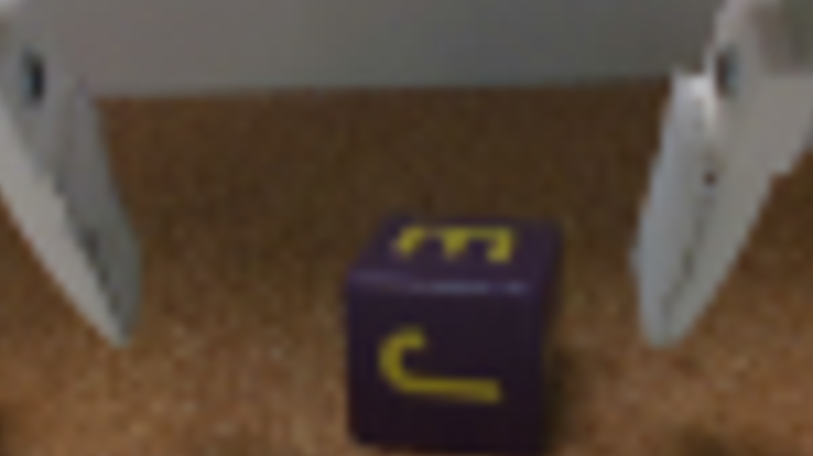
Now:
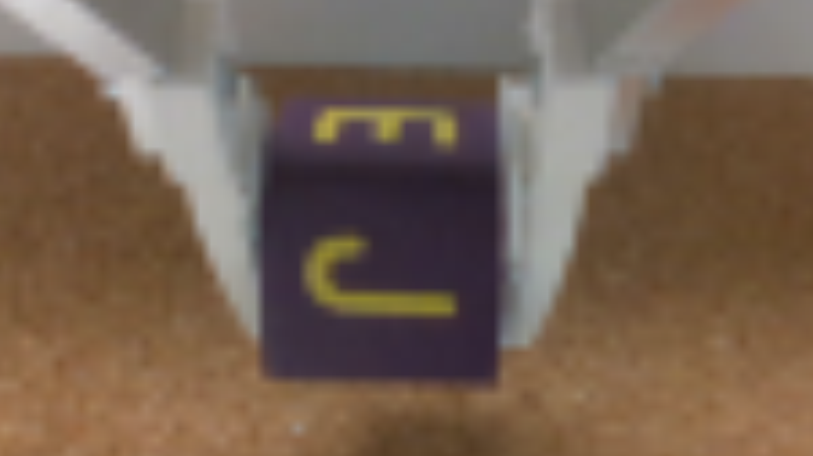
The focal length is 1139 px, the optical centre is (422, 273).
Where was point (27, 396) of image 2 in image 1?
[177, 377]
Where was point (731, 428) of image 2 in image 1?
out of view
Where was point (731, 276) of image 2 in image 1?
out of view
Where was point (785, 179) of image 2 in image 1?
out of view
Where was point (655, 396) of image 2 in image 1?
out of view
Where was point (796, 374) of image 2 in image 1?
out of view
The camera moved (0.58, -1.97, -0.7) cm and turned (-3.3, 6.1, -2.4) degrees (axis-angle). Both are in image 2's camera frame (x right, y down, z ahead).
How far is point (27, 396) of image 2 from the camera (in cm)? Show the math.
Same point in image 1: (177, 377)
Lens distortion: small
Without the rotation = (177, 377) rotated by (3.3, -6.1, 2.4) degrees = (45, 300)
Parallax in y = 300 - 396 = -96 px
Pixels from centre = 300 - 273 = 27 px
Depth = (focal length · move down - pixels from centre · move ahead) / parallax = (1139 · (-1.97) - 27 · (-0.7)) / (-96) = (-2243.83 - (-18.9)) / (-96) = -2224.93 / (-96) = 23.2 cm
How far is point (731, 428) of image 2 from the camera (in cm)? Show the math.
Same point in image 1: out of view, so can't triangulate
Depth by eye ≈ 24.3 cm
